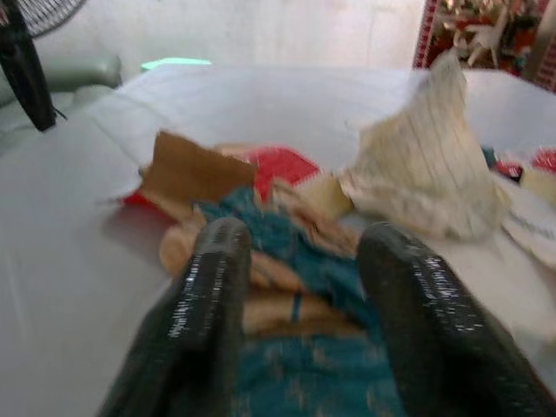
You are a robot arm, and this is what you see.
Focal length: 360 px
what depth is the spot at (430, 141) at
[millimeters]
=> It's about 239 mm away.
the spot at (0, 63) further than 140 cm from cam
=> nope
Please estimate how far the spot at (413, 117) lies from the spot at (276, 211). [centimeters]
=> Just about 12.2 cm.
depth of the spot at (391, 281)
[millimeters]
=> 80 mm from the camera.
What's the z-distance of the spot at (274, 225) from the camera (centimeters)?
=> Close to 18.8 cm.
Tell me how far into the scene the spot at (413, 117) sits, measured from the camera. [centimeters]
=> Estimated at 24.1 cm.
